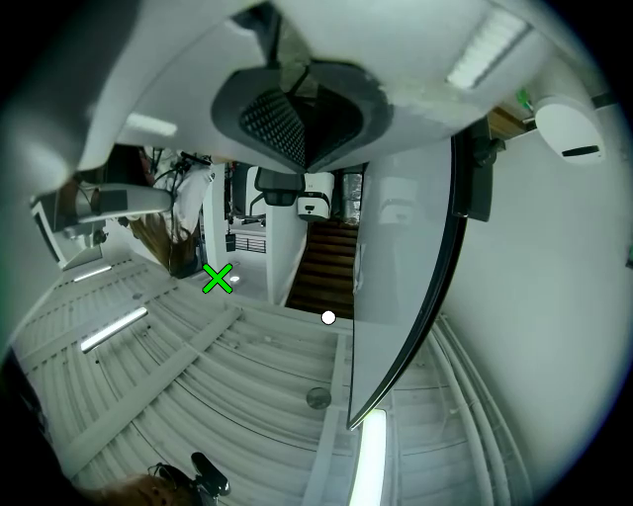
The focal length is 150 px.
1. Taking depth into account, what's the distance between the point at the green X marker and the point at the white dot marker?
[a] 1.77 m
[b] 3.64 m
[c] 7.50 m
[a]
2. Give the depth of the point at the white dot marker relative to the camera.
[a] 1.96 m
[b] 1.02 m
[a]
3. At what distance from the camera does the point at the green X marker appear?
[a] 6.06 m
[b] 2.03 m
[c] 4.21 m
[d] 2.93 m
[b]
